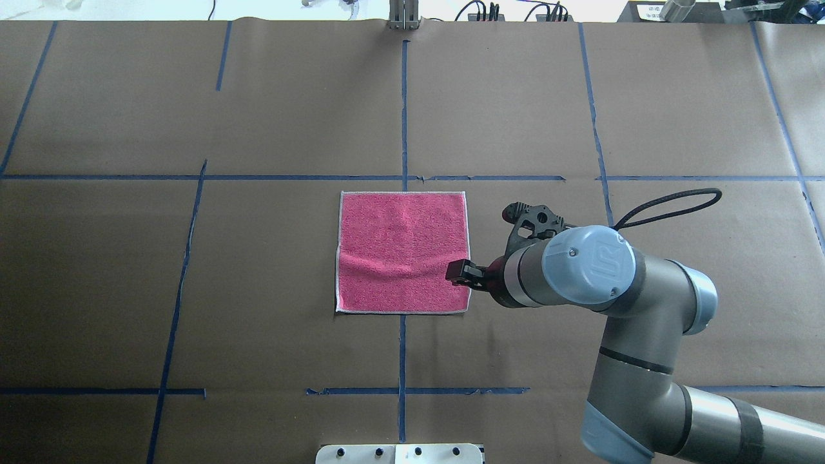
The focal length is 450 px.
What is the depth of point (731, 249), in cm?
85.4
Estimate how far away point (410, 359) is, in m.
0.774
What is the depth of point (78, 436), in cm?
72.8
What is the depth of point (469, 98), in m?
0.971
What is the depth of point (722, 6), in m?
1.122
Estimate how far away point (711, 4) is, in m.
1.116
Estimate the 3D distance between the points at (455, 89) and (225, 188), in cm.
52.0
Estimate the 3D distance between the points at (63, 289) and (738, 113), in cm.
137.7
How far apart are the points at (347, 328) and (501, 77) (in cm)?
62.6
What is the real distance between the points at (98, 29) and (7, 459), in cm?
87.9
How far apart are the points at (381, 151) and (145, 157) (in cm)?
47.4
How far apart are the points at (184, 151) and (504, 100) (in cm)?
67.4
